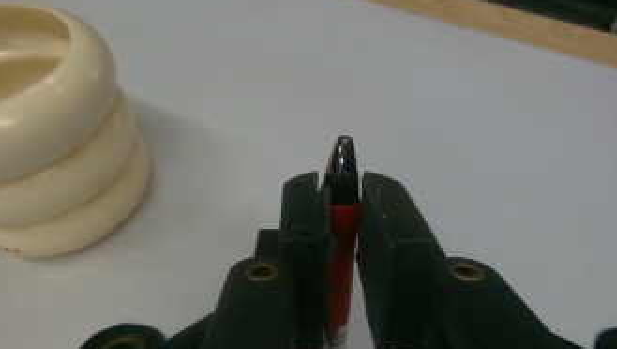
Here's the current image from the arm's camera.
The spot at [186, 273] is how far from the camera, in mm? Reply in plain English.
The spot at [186, 273] is at a depth of 219 millimetres.
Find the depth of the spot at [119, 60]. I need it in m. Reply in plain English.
The camera is separated from the spot at [119, 60] by 0.33 metres.
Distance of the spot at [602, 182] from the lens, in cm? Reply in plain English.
The estimated depth of the spot at [602, 182] from the camera is 28 centimetres.
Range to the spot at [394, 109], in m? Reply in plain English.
The spot at [394, 109] lies at roughly 0.31 metres from the camera.
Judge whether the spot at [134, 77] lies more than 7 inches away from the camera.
Yes.
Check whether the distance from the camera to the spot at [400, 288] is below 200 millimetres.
Yes.
